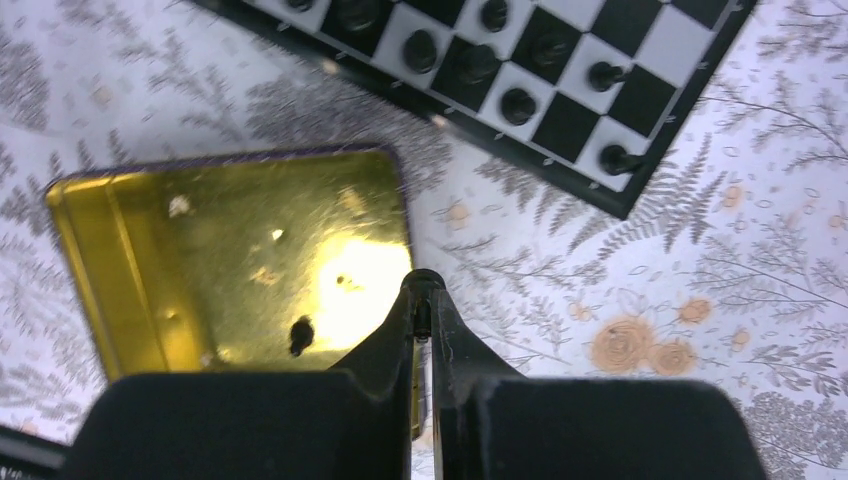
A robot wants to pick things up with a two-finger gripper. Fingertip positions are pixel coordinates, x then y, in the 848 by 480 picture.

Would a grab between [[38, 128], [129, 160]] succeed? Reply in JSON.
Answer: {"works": false, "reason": "finger_hits_object"}

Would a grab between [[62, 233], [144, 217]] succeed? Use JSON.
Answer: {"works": true}

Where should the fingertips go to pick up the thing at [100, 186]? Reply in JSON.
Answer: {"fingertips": [[60, 261], [171, 297]]}

